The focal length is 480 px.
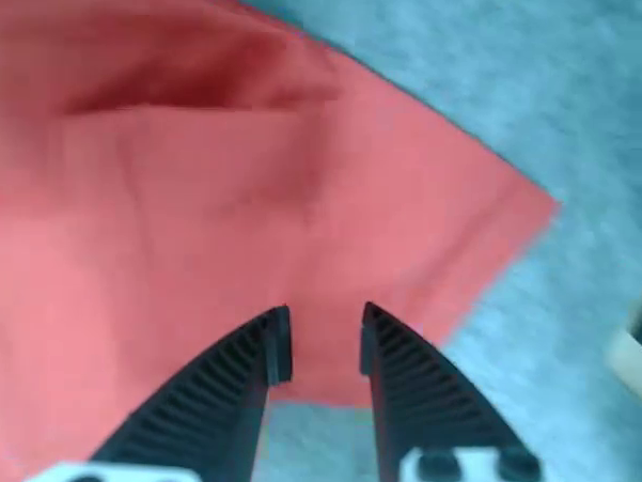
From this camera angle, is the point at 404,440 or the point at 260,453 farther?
the point at 260,453

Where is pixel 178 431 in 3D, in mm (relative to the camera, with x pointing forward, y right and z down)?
(87, -26, 34)

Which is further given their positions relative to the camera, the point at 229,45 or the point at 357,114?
the point at 357,114

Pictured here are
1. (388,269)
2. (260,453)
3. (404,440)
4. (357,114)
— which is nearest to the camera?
(404,440)

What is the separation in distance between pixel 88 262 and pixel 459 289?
0.137 meters

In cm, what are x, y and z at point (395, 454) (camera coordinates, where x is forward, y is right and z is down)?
(7.9, 1.2, 3.5)

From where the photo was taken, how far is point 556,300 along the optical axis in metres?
0.181

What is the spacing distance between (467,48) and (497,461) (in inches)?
4.83

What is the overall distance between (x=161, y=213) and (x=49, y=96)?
5.0 centimetres

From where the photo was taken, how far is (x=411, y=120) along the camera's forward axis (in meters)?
0.158

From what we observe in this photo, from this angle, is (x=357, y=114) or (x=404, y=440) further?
(x=357, y=114)

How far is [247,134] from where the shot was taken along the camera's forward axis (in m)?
0.152

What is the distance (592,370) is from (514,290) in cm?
5.0

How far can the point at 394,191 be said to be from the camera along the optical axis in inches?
6.57

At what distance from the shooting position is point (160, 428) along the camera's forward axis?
0.287 feet

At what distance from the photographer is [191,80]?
138 millimetres

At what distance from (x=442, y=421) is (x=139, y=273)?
0.129 meters

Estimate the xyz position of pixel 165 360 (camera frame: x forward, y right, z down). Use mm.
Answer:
(192, -62, 48)

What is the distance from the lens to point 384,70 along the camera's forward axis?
0.153m

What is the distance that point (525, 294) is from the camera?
18.0cm

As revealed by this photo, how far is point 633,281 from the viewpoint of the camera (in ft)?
0.583

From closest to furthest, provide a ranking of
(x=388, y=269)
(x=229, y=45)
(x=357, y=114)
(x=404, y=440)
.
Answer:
(x=404, y=440)
(x=229, y=45)
(x=357, y=114)
(x=388, y=269)

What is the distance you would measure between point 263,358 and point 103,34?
0.090 meters
